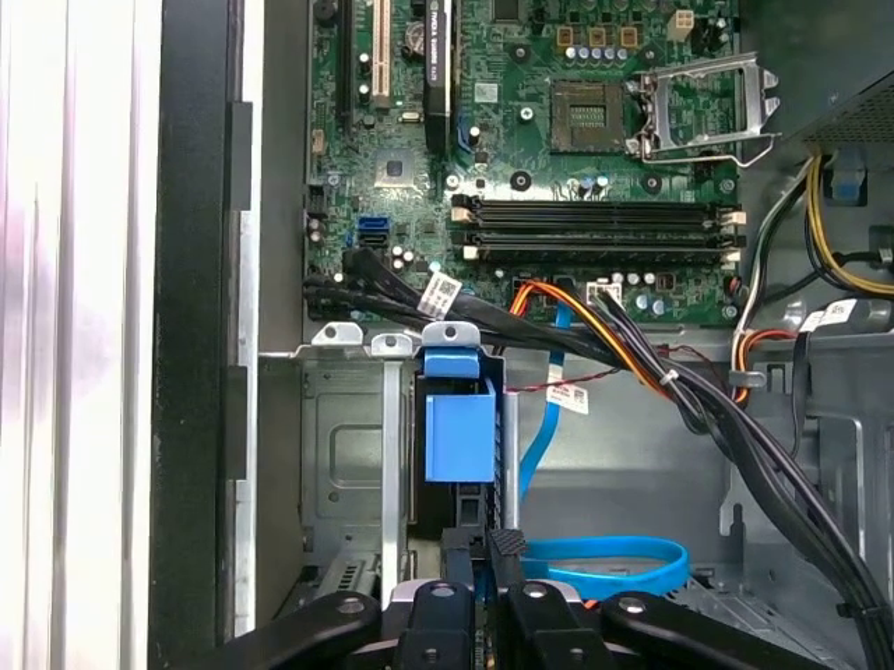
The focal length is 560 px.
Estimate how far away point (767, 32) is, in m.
0.30
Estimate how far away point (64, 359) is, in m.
0.33
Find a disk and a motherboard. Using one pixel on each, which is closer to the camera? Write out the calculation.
Disk: pixel (458, 433), depth ~ 16.7 cm
Motherboard: pixel (558, 138), depth ~ 31.3 cm
Comparison: 16.7 < 31.3
Closer to the camera: disk
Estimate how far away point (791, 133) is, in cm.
28.0
